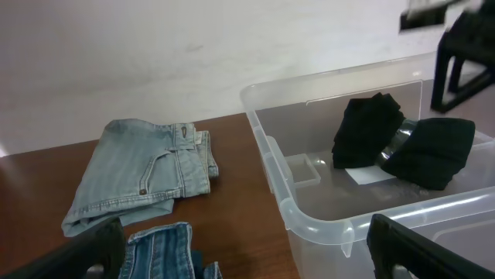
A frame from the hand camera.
How far ahead along the tool axis is the denim located at <151, 166> from the TCP? No need to be exact. Reply in plain English.
The denim located at <151, 166> is 26 centimeters ahead.

how much to nudge the hand left or right for the denim located at <151, 166>
No need to be exact. Reply in plain English.
Maybe 15 centimeters to the left.

How far ahead of your fingertips is the black garment located at <428, 159>, counting only the way the gripper faces? No need to be exact. Reply in plain English.
Looks like 20 centimeters.

Is the black garment located at <428, 159> found on the right side of the jaws from the camera's view? Reply YES or NO.
YES

